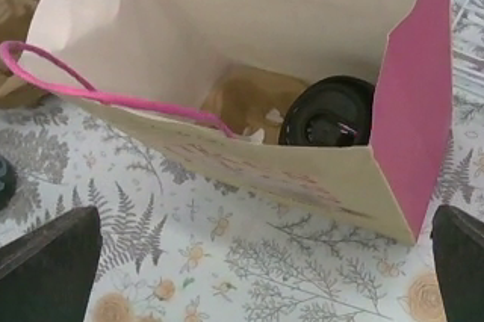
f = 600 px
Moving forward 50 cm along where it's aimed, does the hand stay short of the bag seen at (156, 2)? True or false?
False.
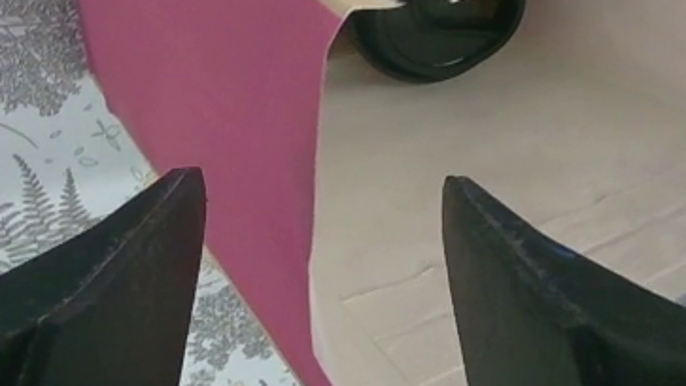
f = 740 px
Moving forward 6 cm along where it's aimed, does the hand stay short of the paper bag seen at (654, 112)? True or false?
True.
